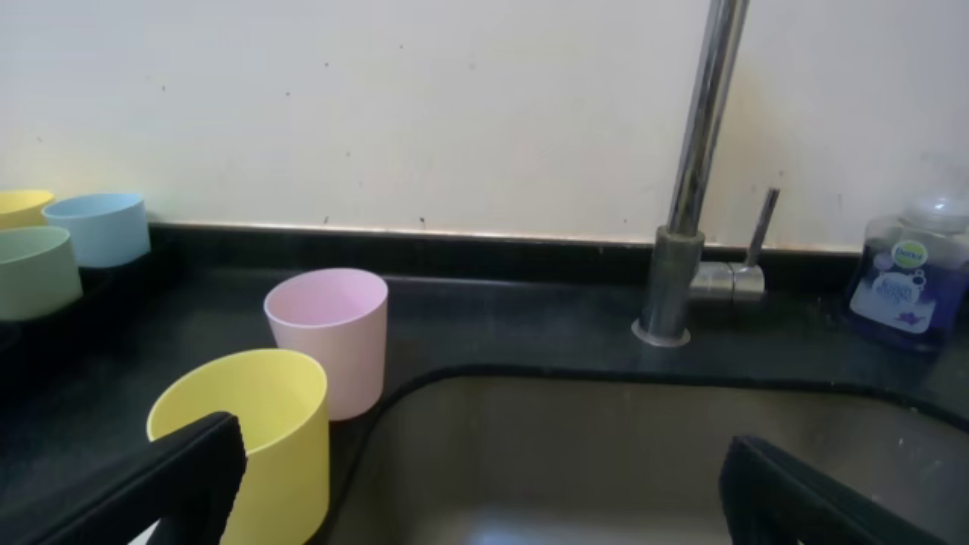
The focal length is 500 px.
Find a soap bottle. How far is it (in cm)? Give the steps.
Position in the image: (906, 280)
Endpoints: (893, 344), (933, 199)
Apparent size = √((933 - 893)² + (344 - 199)²) = 150 px
Real size ≈ 12.3 cm
Depth = focal length · real size / apparent size = 500 · 12.3 / 150 = 41.0 cm
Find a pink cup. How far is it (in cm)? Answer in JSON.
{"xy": [327, 336], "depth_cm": 29.3}
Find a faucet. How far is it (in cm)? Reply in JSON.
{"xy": [689, 180], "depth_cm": 37.4}
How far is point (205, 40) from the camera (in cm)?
45.8
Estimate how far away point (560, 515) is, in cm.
43.3
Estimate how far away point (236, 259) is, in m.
0.53
